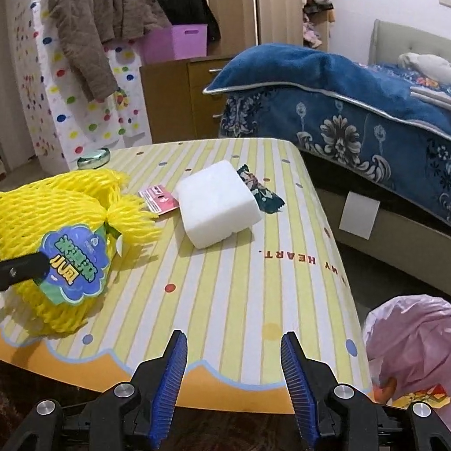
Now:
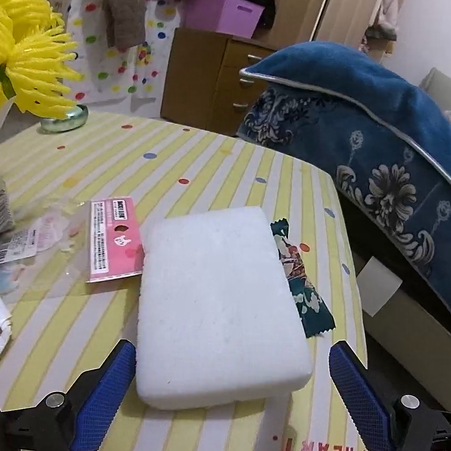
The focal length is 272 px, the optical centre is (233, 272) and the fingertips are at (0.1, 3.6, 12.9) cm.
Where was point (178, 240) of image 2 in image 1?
[191, 183]
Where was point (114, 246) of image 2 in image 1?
[160, 203]
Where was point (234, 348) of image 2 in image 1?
[223, 204]
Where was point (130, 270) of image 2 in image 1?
[172, 207]
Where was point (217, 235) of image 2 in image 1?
[208, 175]
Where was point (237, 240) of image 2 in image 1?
[217, 174]
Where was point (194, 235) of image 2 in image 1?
[197, 179]
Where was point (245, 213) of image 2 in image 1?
[219, 164]
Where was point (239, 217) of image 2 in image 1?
[217, 166]
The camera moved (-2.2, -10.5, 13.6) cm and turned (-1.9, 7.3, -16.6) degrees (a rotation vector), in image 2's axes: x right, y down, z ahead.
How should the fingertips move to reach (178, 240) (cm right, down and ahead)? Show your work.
Match in image 1: (191, 183)
Lens distortion: too large to triangulate
Depth by eye ~ 13.7 cm
Right of the camera ~ -2.9 cm
Down from the camera ~ -1.7 cm
Offset = (right, down, depth) - fingertips = (-2.9, -1.7, 13.7) - (0.1, 3.6, 12.9) = (-3.0, -5.3, 0.8) cm
Between the fingers? no
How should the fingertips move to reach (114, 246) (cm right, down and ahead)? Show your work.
Match in image 1: (160, 203)
Lens distortion: too large to triangulate
Depth by eye ~ 15.9 cm
Right of the camera ~ -7.5 cm
Down from the camera ~ -1.6 cm
Offset = (right, down, depth) - fingertips = (-7.5, -1.6, 15.9) - (0.1, 3.6, 12.9) = (-7.6, -5.2, 3.0) cm
Between the fingers? no
